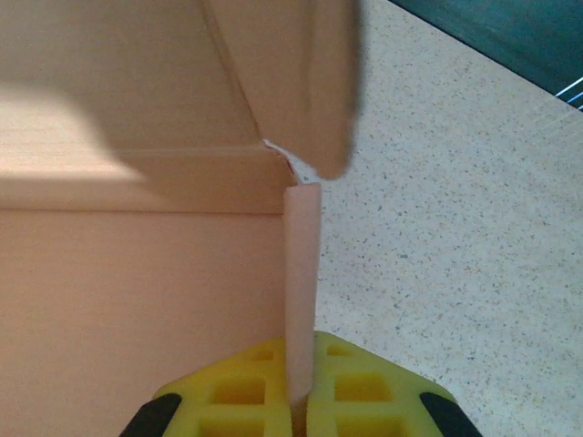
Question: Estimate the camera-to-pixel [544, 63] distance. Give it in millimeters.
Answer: approx. 416 millimeters

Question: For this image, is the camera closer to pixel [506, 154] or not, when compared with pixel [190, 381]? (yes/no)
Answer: no

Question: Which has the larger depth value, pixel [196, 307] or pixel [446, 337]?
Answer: pixel [446, 337]

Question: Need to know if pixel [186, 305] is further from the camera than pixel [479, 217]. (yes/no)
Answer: no

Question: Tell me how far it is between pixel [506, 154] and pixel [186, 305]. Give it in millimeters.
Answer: approx. 379 millimeters

